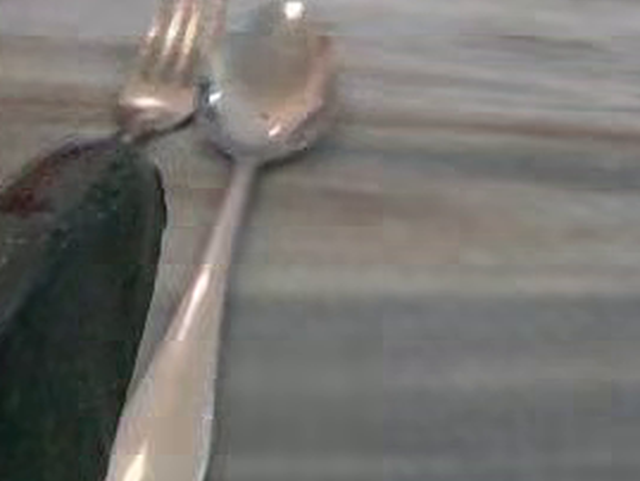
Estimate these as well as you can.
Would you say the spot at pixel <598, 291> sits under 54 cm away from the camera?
Yes.
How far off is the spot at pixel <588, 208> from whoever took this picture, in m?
0.267 m from the camera.
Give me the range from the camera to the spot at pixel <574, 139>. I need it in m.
0.301 m, roughly.
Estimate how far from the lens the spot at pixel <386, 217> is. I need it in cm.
Roughly 25.3 cm from the viewpoint.
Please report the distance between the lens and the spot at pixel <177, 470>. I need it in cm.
I'd say 17.9 cm.
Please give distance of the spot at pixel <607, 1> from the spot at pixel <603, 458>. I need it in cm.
Looks like 27.9 cm.
